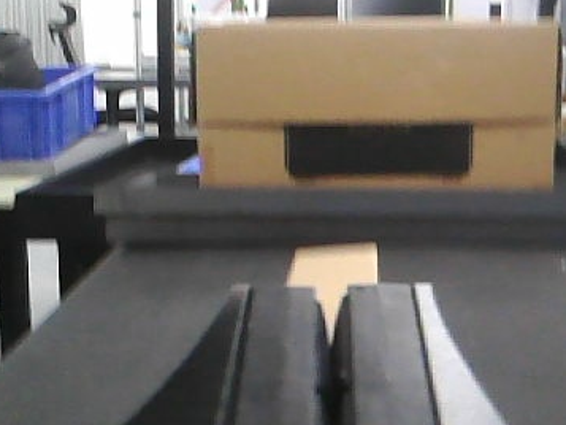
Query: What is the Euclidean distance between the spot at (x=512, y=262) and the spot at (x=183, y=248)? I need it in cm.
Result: approximately 41.4 centimeters
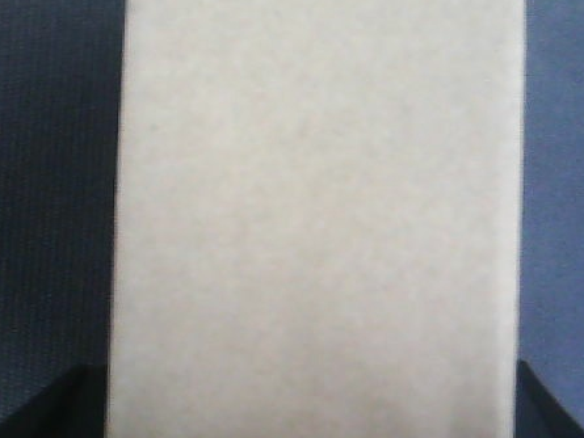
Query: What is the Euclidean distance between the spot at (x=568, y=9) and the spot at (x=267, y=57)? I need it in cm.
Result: approximately 28.8 centimeters
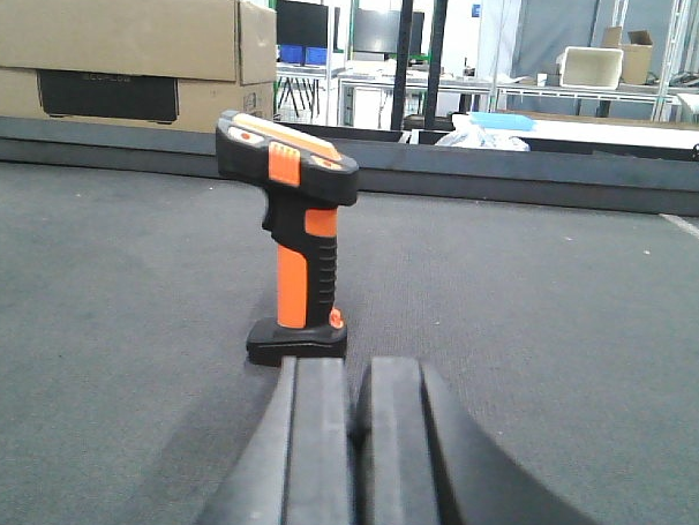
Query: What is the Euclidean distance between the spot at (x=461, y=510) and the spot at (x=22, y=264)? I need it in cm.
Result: approximately 63.1 centimeters
